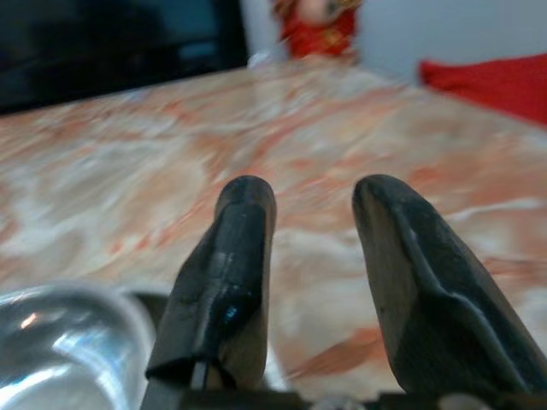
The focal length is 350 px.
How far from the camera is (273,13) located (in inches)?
42.98

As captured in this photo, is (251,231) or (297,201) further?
(297,201)

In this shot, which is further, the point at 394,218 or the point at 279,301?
the point at 279,301

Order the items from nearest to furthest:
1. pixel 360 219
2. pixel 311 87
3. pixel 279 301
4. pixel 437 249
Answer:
pixel 437 249
pixel 360 219
pixel 279 301
pixel 311 87

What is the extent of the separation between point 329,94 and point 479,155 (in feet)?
1.021

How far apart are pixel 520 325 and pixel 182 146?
428 mm

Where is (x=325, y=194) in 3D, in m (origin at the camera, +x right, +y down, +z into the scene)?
(0.043, -0.006, 0.294)

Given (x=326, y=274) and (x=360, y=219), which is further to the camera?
(x=326, y=274)

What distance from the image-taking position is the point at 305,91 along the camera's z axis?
0.611m

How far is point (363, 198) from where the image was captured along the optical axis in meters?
0.094

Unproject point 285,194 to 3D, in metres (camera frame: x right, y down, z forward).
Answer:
(0.010, -0.007, 0.302)

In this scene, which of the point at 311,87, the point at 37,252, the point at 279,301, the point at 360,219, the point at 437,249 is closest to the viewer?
the point at 437,249

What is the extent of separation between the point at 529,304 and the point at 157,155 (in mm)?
396

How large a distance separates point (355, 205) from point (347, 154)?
261 millimetres

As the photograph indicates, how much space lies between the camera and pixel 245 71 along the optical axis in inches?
34.42

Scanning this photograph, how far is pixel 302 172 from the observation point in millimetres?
333

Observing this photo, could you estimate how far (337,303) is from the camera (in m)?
0.191

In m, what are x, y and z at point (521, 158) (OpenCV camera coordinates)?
(0.218, -0.038, 0.303)

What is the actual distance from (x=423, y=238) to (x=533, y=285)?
168 mm

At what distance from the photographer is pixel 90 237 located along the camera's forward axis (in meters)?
0.292

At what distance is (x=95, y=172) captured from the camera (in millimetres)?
417

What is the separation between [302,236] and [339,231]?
0.027m

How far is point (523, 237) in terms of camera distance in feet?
0.711
